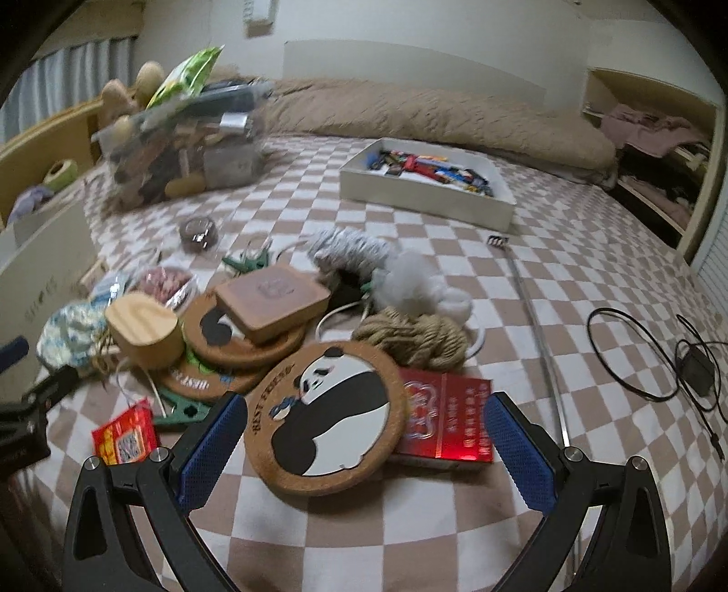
Does the camera see the red pack at 446,419 from a shorter distance than the point at 531,293? It may not be in the frame, in which case answer "not visible".

yep

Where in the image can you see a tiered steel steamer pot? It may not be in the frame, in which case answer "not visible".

not visible

Judging by depth only, is the metal rod nearer to the viewer than the point at 249,365? It may not be in the frame, in which case answer "not visible".

nope

Is a round panda cork coaster in the frame?

yep

dist the point at 477,322 to the point at 259,92 (cm)?

around 50.4 cm

